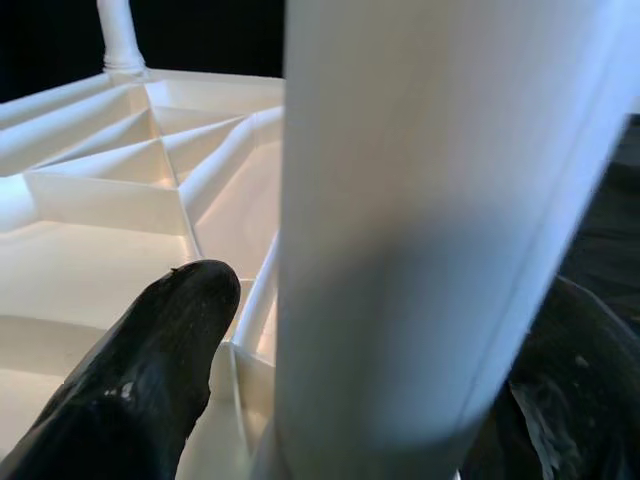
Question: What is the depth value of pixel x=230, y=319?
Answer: ~3.6 inches.

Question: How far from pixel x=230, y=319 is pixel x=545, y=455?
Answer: ~2.6 inches.

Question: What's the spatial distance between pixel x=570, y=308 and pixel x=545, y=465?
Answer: ~1.0 inches.

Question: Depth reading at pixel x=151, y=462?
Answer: ~2.4 inches.

